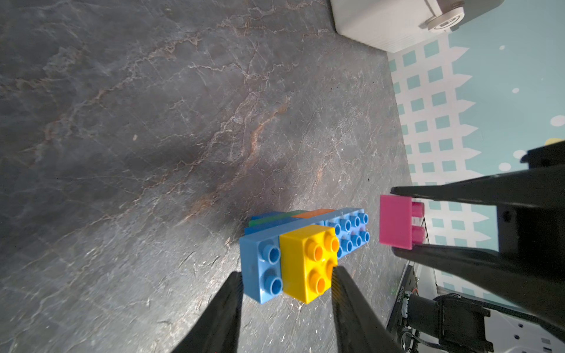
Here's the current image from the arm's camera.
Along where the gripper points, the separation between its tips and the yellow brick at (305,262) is 1.2 centimeters.
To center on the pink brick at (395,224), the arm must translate right.
